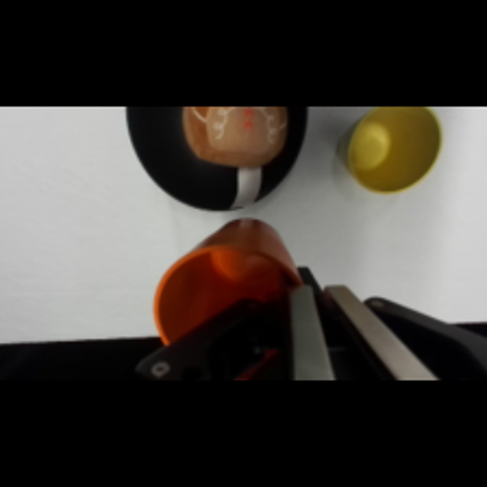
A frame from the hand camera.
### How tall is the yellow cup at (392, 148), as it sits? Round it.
It stands 8 cm high.

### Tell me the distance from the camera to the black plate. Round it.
About 28 cm.

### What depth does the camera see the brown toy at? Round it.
Roughly 24 cm.

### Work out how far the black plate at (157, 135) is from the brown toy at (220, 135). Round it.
Somewhere around 9 cm.

